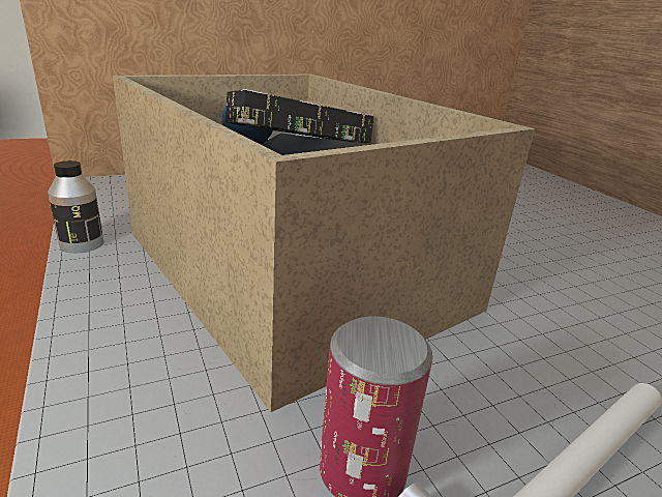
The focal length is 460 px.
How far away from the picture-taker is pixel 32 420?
0.372 meters

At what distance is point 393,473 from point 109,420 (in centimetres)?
23.2

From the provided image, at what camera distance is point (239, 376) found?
43.3 cm

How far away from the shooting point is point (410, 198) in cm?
39.3

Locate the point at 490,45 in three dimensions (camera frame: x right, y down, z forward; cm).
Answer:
(39.1, -49.7, 113.4)

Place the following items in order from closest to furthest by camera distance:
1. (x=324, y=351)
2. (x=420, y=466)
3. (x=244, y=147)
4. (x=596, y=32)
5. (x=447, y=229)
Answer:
(x=244, y=147) < (x=420, y=466) < (x=324, y=351) < (x=447, y=229) < (x=596, y=32)

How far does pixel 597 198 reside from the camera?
99.0cm

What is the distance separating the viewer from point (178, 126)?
0.429 m

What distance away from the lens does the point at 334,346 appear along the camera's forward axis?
0.963 feet

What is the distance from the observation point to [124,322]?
0.493m

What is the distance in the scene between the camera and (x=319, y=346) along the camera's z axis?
1.313 feet

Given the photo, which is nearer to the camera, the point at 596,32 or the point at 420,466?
the point at 420,466

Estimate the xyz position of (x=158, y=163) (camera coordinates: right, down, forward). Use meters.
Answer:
(-0.186, -0.092, 0.502)

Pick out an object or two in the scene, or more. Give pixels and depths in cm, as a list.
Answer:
- bottle (74, 209): 59.2 cm
- can (372, 406): 27.9 cm
- box (296, 117): 54.8 cm

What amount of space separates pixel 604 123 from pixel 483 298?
0.693 meters

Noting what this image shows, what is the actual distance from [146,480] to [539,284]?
0.528 metres

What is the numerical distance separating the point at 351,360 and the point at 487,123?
0.332 m

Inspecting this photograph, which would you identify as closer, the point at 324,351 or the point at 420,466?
the point at 420,466
